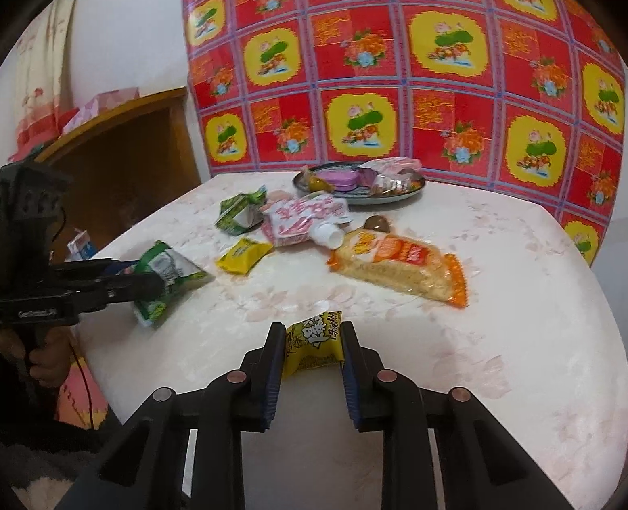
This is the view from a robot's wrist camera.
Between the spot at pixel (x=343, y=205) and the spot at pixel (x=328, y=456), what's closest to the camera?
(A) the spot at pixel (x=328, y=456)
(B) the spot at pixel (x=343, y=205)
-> A
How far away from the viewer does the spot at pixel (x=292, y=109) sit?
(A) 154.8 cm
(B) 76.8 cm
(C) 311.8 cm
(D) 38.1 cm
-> D
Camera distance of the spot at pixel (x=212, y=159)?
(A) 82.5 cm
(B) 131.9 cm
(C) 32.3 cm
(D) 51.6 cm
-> D
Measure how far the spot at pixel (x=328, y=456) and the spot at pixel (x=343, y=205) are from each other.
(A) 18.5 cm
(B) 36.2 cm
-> A
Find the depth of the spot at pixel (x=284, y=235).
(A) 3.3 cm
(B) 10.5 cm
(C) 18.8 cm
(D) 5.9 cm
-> C
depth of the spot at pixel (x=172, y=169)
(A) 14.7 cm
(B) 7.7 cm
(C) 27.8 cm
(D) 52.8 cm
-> D
